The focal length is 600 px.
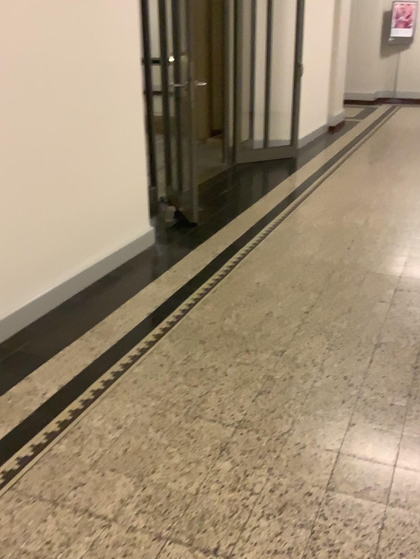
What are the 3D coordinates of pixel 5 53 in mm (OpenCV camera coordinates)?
(-933, -1034, 2776)

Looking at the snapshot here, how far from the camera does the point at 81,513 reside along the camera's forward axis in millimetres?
1939

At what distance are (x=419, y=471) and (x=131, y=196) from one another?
8.63 ft

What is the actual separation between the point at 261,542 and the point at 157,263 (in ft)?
7.84

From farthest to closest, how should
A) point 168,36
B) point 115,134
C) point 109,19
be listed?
1. point 168,36
2. point 115,134
3. point 109,19

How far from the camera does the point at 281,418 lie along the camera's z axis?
2.40 m

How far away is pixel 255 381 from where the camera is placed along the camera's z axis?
2.66 m

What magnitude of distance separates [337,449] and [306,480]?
214 millimetres

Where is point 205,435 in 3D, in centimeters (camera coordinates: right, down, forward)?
(-2, 60, 231)

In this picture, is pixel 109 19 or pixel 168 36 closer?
pixel 109 19

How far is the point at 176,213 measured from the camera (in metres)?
4.68

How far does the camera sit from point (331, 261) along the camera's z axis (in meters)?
3.96

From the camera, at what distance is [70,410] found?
2475 mm

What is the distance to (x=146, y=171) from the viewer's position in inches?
166

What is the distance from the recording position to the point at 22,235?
309 centimetres

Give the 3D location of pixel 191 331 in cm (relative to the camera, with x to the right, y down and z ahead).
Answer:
(-10, 27, 312)

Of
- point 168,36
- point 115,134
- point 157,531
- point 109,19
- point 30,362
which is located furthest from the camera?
point 168,36

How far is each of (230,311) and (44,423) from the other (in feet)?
4.17

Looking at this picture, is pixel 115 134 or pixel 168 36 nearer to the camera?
pixel 115 134

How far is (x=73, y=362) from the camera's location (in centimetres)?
283

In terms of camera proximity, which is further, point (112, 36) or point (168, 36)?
point (168, 36)

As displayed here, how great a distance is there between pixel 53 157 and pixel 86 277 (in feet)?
2.59

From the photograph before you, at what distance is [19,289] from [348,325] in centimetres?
172
